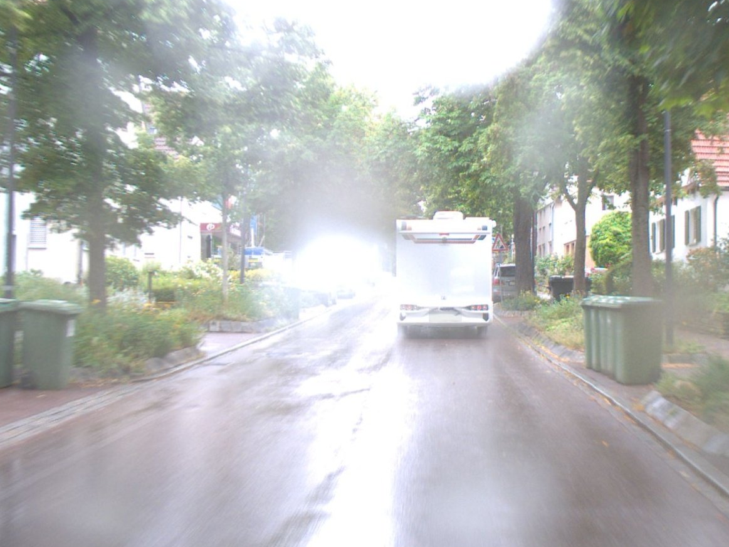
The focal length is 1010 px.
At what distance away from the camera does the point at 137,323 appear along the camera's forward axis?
15751 millimetres

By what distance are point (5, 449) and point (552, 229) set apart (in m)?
61.1

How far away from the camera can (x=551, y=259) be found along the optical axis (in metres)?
60.3

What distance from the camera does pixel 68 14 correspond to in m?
16.4

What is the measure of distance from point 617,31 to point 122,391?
7503mm

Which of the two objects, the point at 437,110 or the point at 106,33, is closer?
the point at 106,33

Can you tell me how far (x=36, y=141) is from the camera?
17496 mm

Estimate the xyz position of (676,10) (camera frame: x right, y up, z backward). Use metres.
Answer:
(3.03, 2.43, -9.62)

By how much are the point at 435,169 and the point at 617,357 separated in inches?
818

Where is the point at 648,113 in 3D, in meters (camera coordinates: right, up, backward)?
(4.90, 2.64, -17.11)

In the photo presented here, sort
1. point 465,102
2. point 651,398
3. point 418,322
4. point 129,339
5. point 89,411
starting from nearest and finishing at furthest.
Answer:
1. point 651,398
2. point 89,411
3. point 129,339
4. point 418,322
5. point 465,102

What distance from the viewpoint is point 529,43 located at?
17.3 m

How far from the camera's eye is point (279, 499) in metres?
6.93

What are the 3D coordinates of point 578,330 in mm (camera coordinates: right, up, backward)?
(4087, -1040, -19077)

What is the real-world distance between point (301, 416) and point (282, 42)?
361 inches

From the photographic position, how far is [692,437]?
28.3ft

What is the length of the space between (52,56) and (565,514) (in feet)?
42.5

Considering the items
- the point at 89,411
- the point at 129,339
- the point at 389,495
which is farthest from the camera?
the point at 129,339

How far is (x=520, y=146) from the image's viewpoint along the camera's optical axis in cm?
2600

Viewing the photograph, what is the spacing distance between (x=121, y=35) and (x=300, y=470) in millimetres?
11562

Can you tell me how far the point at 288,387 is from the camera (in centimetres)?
1354

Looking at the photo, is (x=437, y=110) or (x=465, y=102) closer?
(x=465, y=102)

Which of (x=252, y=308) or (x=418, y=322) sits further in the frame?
(x=252, y=308)
